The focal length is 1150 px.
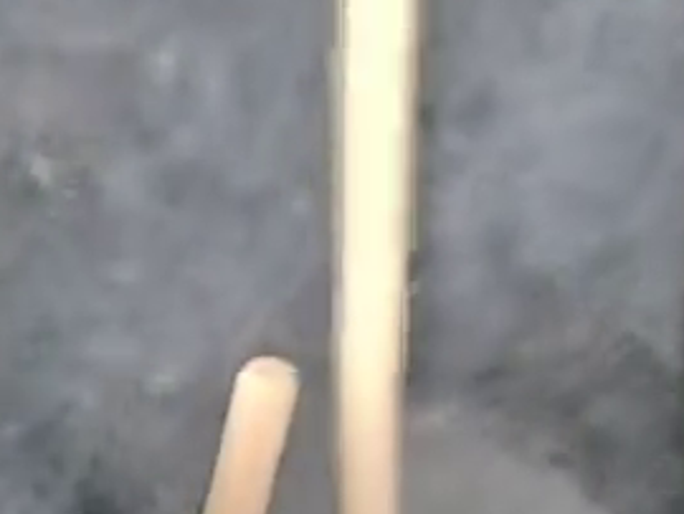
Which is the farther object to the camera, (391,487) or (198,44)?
(391,487)

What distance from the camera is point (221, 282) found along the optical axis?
0.106m

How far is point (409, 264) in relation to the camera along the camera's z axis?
107mm

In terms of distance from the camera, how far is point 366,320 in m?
0.108

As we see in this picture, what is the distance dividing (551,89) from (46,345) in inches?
1.99

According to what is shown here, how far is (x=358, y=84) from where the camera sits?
99 mm

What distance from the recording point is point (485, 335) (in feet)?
0.366

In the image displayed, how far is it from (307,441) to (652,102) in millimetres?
44

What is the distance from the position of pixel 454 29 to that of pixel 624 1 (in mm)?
13

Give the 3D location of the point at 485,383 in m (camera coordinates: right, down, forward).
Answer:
(0.014, 0.012, 0.114)

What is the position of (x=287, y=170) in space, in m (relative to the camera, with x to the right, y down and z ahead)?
(-0.005, -0.008, 0.103)

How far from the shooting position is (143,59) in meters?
0.097

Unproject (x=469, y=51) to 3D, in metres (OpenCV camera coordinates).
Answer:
(0.010, -0.017, 0.100)

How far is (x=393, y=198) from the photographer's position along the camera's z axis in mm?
104

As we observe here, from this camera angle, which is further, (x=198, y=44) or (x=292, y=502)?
(x=292, y=502)

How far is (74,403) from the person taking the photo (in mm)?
110

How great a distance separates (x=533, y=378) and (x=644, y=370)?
0.010 metres

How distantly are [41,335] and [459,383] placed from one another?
1.59 inches

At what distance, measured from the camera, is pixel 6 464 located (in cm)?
11.2
